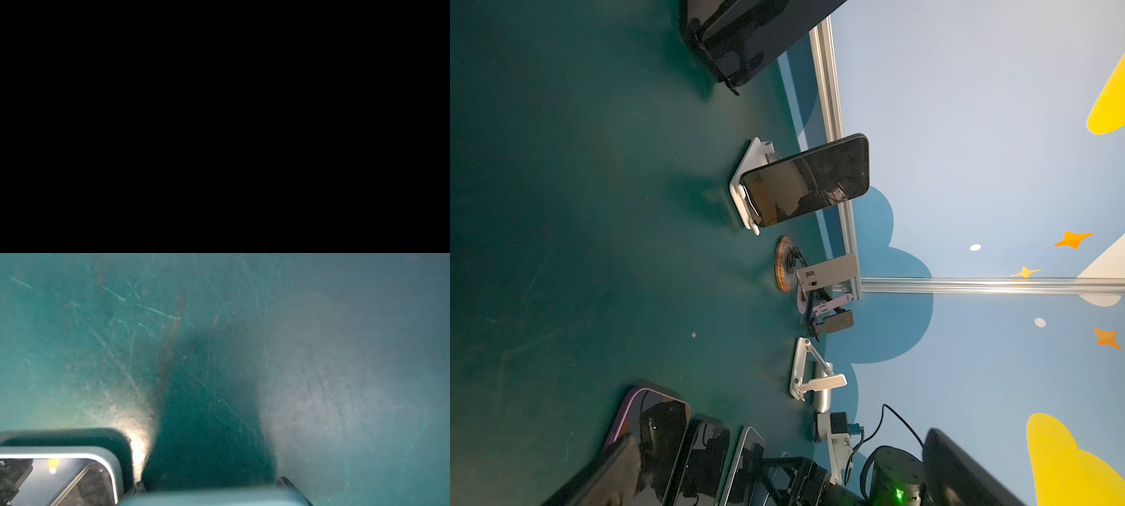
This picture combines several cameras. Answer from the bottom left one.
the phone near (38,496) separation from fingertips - 86 mm
